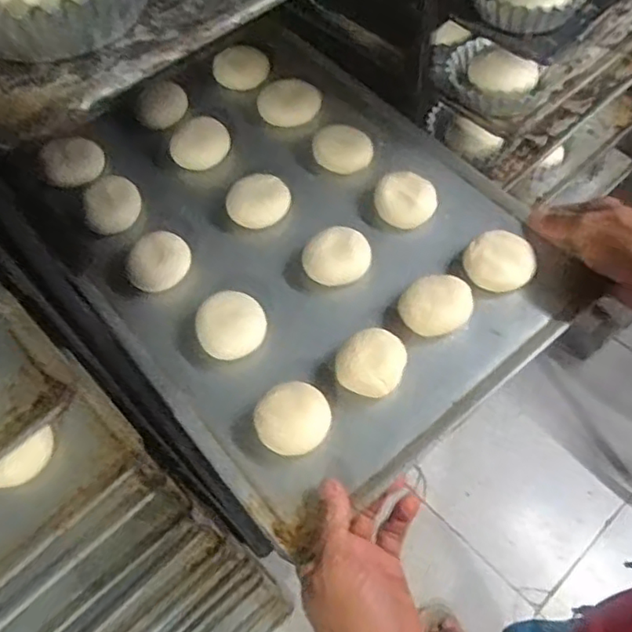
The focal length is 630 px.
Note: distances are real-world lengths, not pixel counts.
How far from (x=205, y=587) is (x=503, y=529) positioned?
740mm

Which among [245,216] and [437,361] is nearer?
[437,361]

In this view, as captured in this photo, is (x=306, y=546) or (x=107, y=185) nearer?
(x=306, y=546)

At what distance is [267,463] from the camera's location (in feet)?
1.43

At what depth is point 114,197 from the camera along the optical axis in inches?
21.40

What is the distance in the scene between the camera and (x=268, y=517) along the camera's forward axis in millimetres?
416

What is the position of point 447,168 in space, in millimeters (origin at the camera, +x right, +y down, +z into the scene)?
(117, -131, 558)

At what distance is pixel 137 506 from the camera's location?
1.531 feet

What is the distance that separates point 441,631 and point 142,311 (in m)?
0.95

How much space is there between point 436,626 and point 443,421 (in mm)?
874

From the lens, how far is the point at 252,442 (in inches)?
17.45

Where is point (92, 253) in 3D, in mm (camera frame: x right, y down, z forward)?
(-184, -51, 519)

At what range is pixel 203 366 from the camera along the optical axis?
1.560ft

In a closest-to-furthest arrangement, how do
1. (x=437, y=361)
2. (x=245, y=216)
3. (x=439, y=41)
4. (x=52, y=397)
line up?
(x=52, y=397) → (x=437, y=361) → (x=245, y=216) → (x=439, y=41)

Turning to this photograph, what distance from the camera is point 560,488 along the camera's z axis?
4.286ft

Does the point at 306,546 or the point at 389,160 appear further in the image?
the point at 389,160

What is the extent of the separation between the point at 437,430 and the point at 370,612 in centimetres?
13.4

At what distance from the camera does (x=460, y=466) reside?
132.8 cm

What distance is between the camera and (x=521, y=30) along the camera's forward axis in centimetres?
51.3

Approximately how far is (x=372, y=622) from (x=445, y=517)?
3.173ft

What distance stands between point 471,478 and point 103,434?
1054mm

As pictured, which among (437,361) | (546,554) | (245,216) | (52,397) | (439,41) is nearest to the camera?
(52,397)

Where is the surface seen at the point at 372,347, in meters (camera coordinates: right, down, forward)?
(0.040, 0.023, 0.448)
